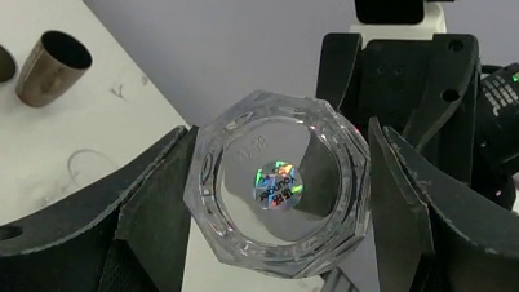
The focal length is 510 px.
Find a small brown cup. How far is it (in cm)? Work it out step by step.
Position in the image: (60, 60)
Endpoints: (29, 105), (74, 38)
Apparent size = √((74 − 29)² + (105 − 38)²) = 81 px
Actual size ≈ 9.8 cm
Distance = focal length × actual size ÷ apparent size = 510 × 9.8 ÷ 81 = 61.7 cm
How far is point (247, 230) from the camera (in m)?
0.126
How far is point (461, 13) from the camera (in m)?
0.762
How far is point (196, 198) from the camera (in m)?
0.128
